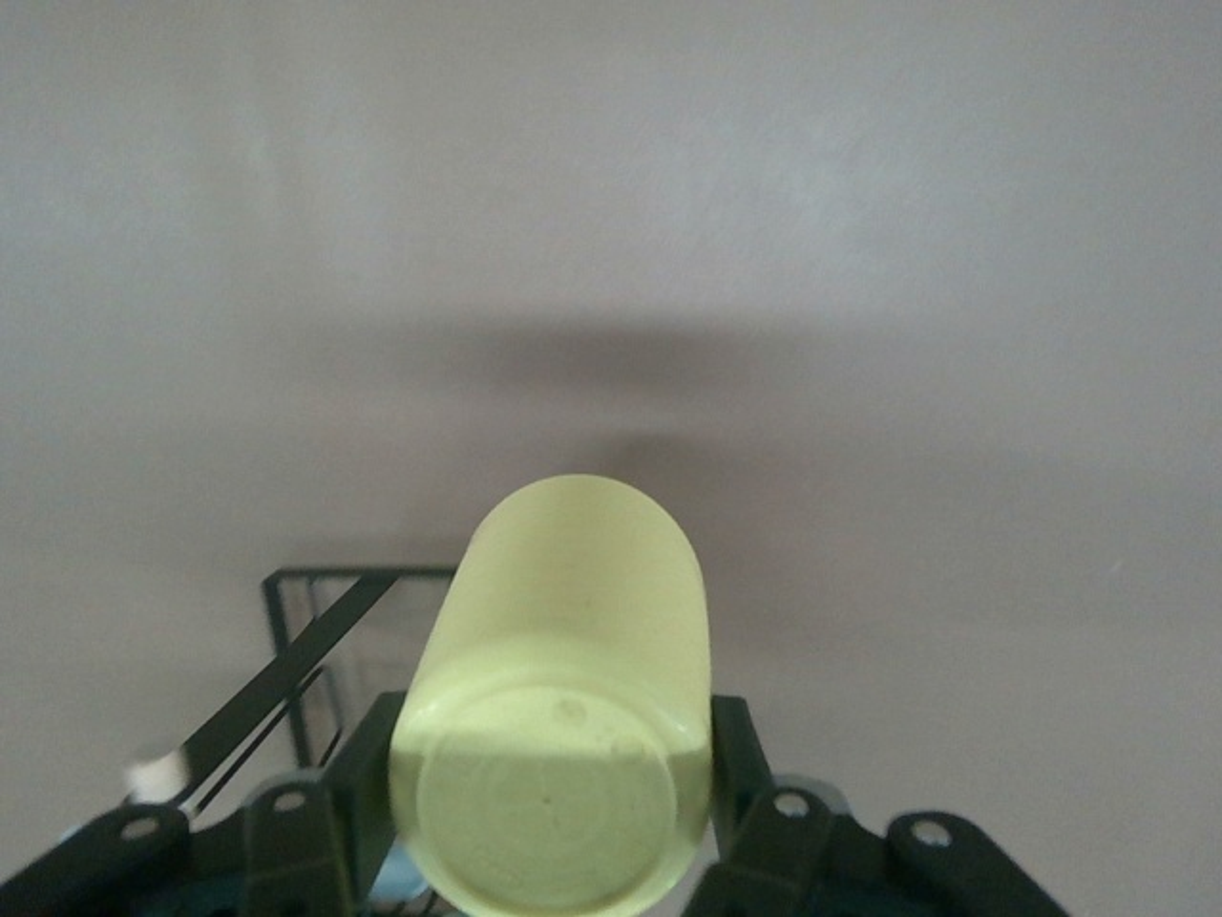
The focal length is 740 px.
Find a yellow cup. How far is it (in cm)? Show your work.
Location: (560, 703)
Edge pixels: (407, 696), (711, 696)
Size in the image = 711 − 407 = 304 px
True size ≈ 5.5 cm
Distance = focal length × true size ÷ size in the image = 740 × 5.5 ÷ 304 = 13.4 cm
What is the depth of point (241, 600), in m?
0.401
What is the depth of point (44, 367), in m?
0.378
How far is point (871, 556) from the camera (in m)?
0.353
